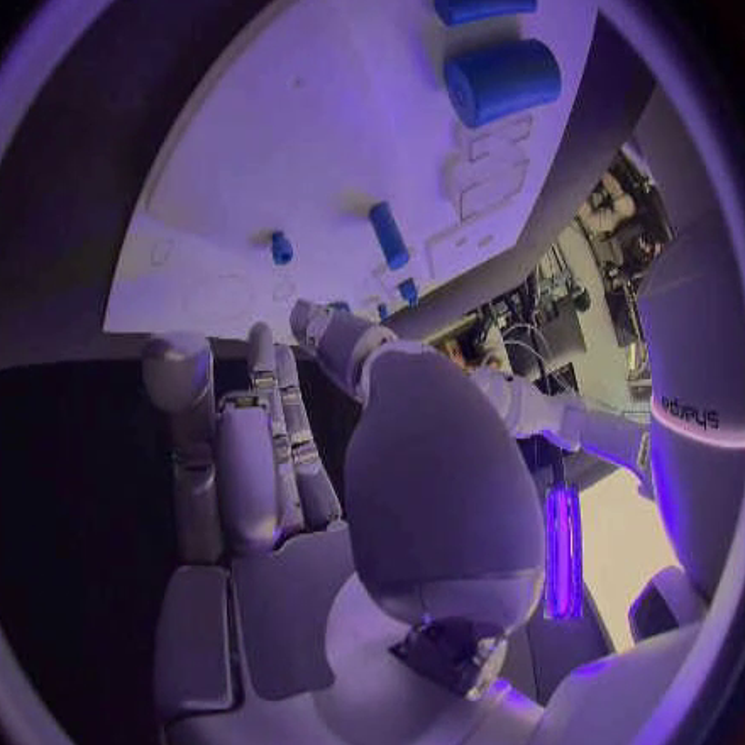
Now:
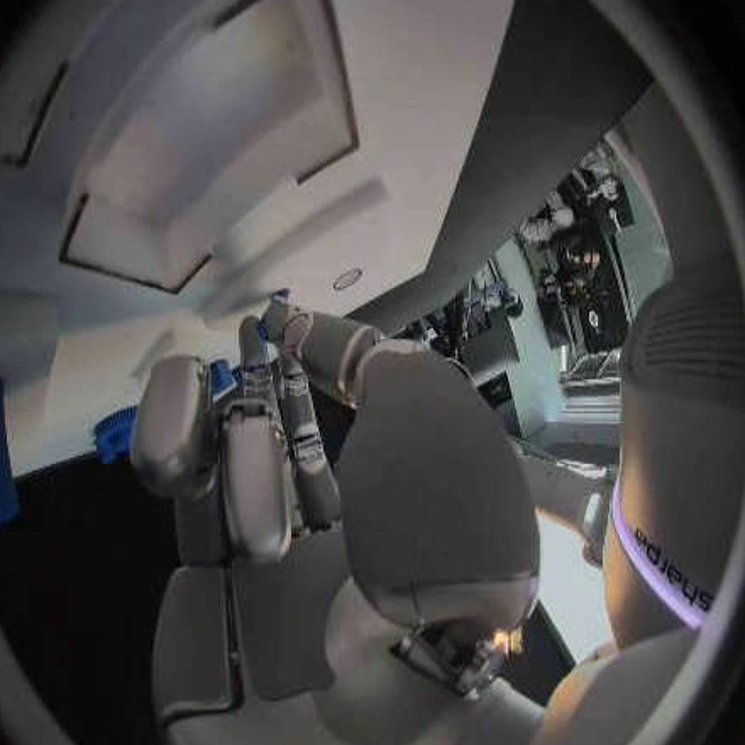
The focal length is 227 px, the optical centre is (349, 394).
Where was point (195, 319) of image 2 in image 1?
[427, 244]
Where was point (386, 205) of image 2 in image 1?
[509, 206]
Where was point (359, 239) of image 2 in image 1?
[496, 221]
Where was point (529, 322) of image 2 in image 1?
[596, 315]
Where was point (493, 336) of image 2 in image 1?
[561, 326]
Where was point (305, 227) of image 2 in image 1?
[484, 212]
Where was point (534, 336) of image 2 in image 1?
[601, 330]
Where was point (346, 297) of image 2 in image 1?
[476, 255]
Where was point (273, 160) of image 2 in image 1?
[500, 192]
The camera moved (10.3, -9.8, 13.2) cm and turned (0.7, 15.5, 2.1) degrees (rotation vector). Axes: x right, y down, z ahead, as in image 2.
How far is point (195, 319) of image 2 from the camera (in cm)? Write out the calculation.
Same point in image 1: (427, 244)
Lens distortion: too large to triangulate
Depth by eye ≈ 10.5 cm
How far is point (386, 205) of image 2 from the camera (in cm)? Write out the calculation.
Same point in image 1: (509, 206)
Lens distortion: too large to triangulate
Depth by eye ≈ 10.3 cm
